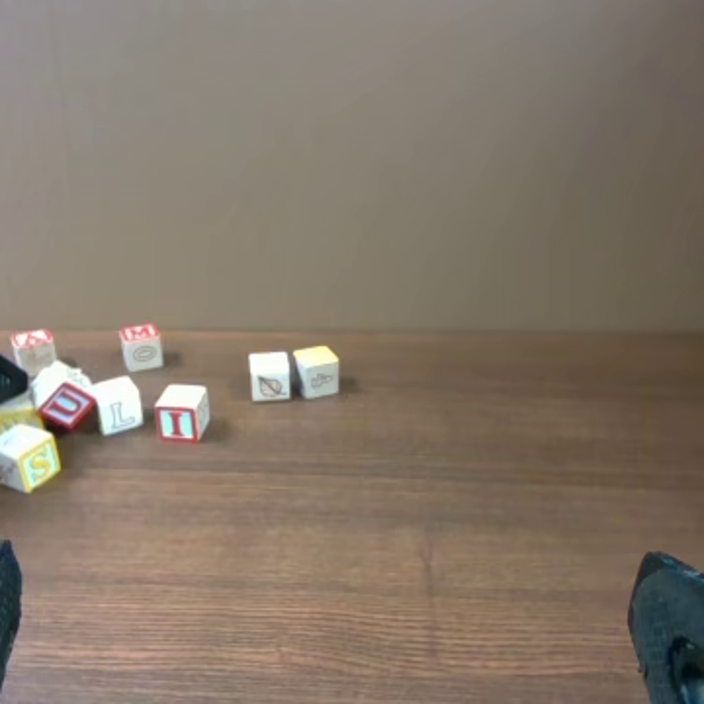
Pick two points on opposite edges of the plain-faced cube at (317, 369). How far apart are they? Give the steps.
Physical size ≈ 3.8 cm
Edges: (314, 349), (322, 395)
Apparent size = √((322 − 314)² + (395 − 349)²) = 47 px
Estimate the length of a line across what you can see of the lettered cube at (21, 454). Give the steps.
Physical size ≈ 4.1 cm
Edges: (7, 430), (39, 486)
Apparent size = √((39 − 7)² + (486 − 430)²) = 64 px
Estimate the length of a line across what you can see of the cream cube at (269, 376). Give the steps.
Physical size ≈ 3.7 cm
Edges: (268, 352), (271, 399)
Apparent size = √((271 − 268)² + (399 − 352)²) = 47 px
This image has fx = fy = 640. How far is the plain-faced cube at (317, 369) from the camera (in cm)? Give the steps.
Distance from the camera = focal length × physical size ÷ apparent size = 640 × 3.8 ÷ 47 = 51.7 cm
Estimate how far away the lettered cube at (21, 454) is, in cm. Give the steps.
Distance from the camera = focal length × physical size ÷ apparent size = 640 × 4.1 ÷ 64 = 41.0 cm
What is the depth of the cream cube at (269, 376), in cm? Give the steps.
Distance from the camera = focal length × physical size ÷ apparent size = 640 × 3.7 ÷ 47 = 50.4 cm
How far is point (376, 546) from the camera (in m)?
0.363
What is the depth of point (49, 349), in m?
0.545
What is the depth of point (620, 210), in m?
0.587
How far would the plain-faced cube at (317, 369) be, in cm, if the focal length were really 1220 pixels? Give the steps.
Distance from the camera = focal length × physical size ÷ apparent size = 1220 × 3.8 ÷ 47 = 98.6 cm
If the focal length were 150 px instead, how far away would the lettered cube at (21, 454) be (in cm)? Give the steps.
Distance from the camera = focal length × physical size ÷ apparent size = 150 × 4.1 ÷ 64 = 9.6 cm
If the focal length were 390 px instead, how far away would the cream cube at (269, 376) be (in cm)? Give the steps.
Distance from the camera = focal length × physical size ÷ apparent size = 390 × 3.7 ÷ 47 = 30.7 cm
